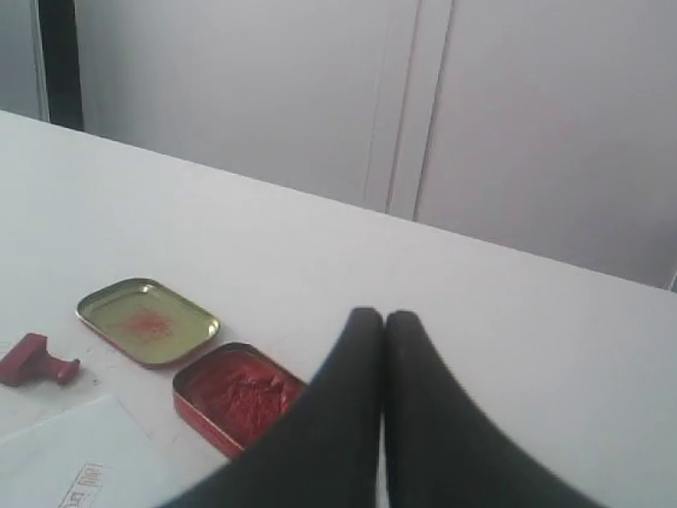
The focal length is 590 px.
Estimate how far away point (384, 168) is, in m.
1.06
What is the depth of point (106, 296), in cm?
60.6
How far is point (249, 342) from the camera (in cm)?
57.4
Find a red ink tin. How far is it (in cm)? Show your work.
Position in the image: (237, 393)
Edge pixels: (194, 429), (266, 357)
Size in pixels = √((266 − 194)² + (429 − 357)²) = 102 px
True size ≈ 8.2 cm
Depth = focal length × true size / size in pixels = 590 × 8.2 / 102 = 47.4 cm
